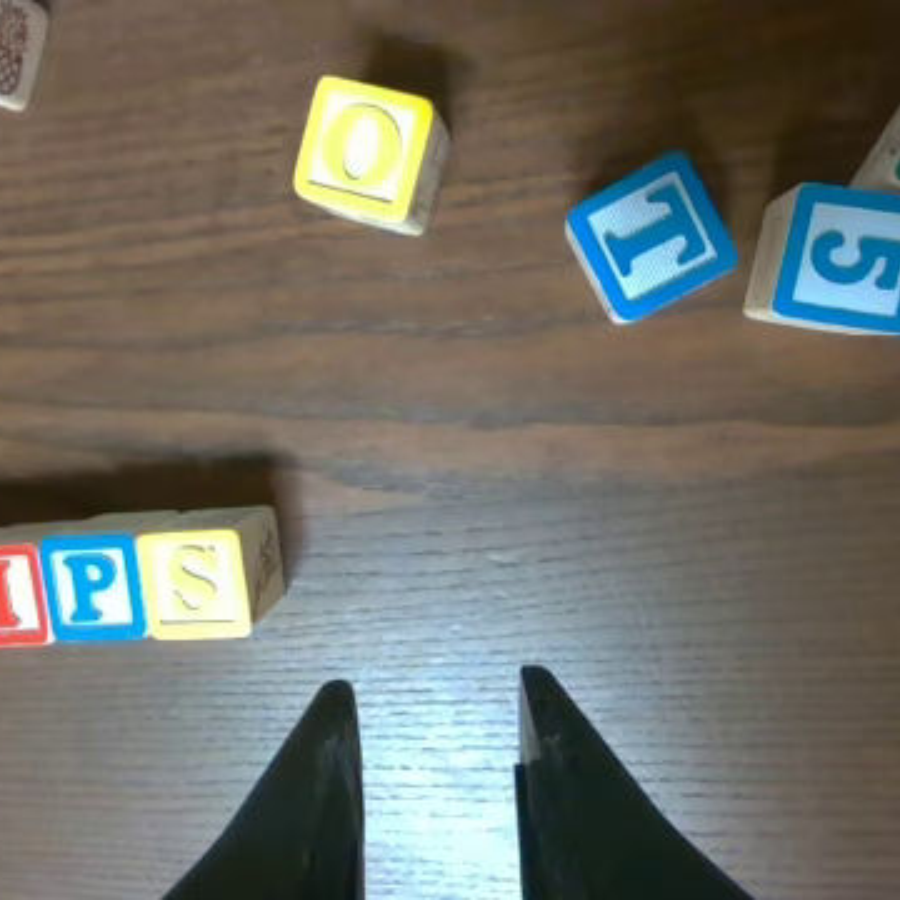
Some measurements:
### Is the yellow cube near (376,146) leftwards compared to the claw? (yes/no)
Yes

### Figure out if the end effector must move up or down in its own image frame to point at the yellow cube near (376,146). Reply in plain English.
Direction: up.

### Going 200 mm along the direction the fingers point: short of the yellow cube near (376,146) still? (yes/no)
No

